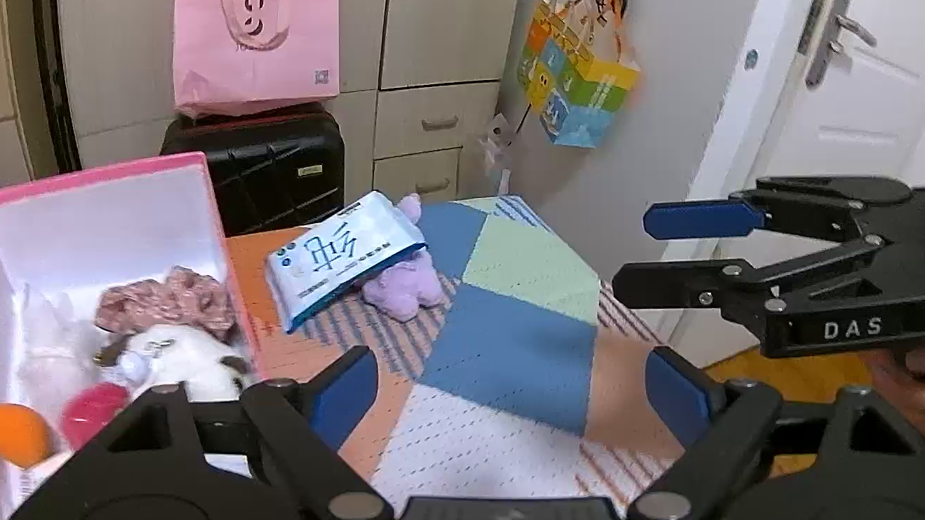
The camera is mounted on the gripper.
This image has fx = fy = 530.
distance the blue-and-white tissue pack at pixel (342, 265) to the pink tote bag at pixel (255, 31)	657 mm.
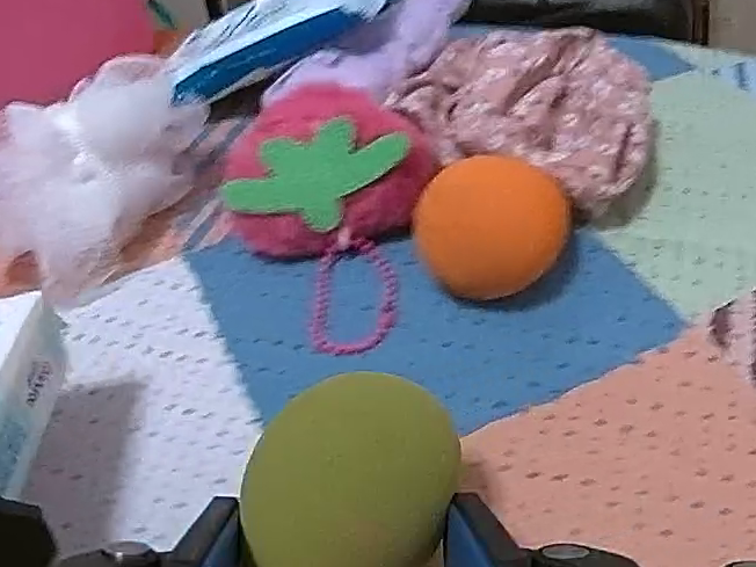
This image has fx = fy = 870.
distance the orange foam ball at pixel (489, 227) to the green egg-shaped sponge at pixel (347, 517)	119 mm.
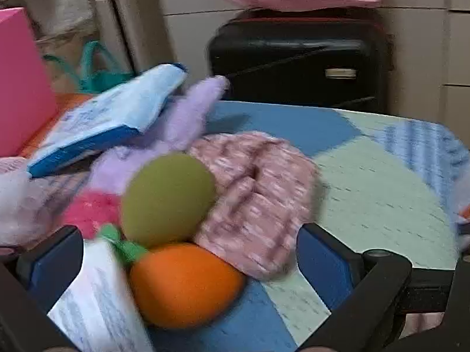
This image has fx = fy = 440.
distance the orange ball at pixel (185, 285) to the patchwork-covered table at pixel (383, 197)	135 mm.
